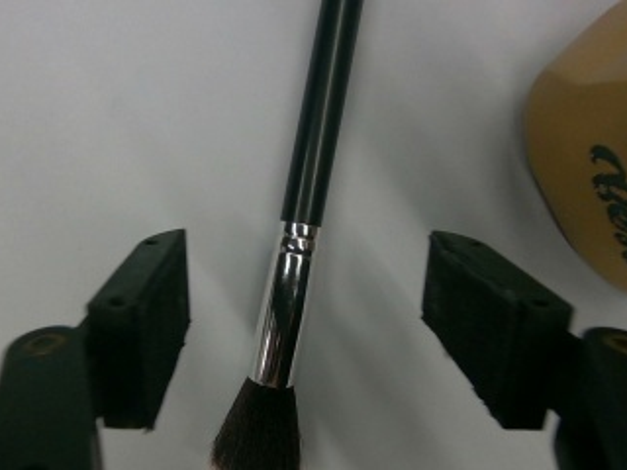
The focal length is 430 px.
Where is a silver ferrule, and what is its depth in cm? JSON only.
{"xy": [289, 282], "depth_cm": 11.8}
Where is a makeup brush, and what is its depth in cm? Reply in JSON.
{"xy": [259, 435], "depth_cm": 11.4}
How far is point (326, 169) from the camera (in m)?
0.12
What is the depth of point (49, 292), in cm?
13.1
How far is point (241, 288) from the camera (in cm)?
13.0
